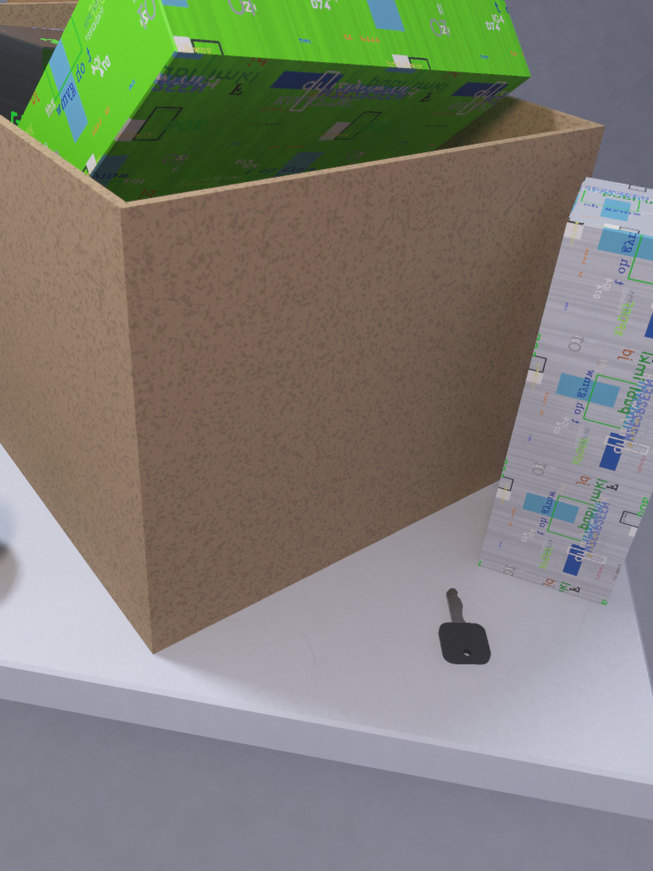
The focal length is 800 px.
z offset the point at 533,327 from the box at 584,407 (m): 0.074
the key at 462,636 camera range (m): 0.407
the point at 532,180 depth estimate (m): 0.384
